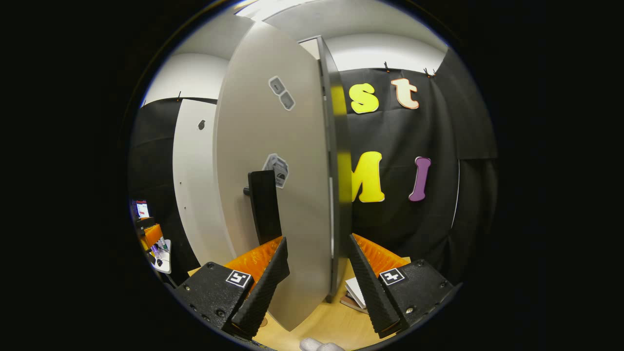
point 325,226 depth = 0.326 meters.
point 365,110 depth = 0.697 meters.
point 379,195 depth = 0.779 meters.
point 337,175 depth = 0.328 meters.
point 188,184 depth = 0.397 meters.
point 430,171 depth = 0.628 meters.
